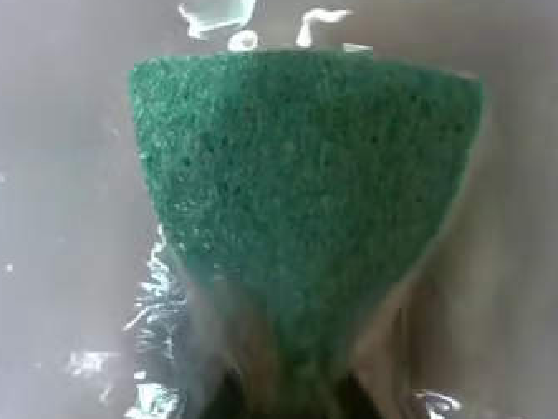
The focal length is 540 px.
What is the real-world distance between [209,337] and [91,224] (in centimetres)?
3.4

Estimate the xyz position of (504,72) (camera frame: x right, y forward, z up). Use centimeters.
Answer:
(4.2, 9.9, 2.6)

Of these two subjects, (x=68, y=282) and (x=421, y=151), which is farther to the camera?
(x=68, y=282)

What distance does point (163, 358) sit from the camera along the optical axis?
4.51 inches

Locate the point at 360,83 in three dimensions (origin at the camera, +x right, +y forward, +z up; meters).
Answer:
(0.013, 0.084, 0.020)

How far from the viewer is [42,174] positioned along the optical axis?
0.366 feet

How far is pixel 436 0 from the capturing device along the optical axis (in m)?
0.098

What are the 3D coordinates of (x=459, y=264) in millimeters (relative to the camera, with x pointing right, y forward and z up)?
(35, 105, -11)

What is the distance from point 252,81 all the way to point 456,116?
34 mm

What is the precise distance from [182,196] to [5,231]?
49 mm

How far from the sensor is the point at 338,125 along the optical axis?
0.084m

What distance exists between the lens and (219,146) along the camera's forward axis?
8.6 centimetres

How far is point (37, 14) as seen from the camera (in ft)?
0.350

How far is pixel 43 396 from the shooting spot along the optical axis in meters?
0.119

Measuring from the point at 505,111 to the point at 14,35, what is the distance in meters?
0.099

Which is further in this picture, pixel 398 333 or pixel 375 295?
pixel 398 333

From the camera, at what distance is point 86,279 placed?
0.374 ft

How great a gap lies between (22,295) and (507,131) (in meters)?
0.105

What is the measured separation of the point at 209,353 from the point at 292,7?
7.2 centimetres

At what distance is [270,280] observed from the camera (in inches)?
3.38

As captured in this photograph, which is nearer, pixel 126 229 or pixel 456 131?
pixel 456 131
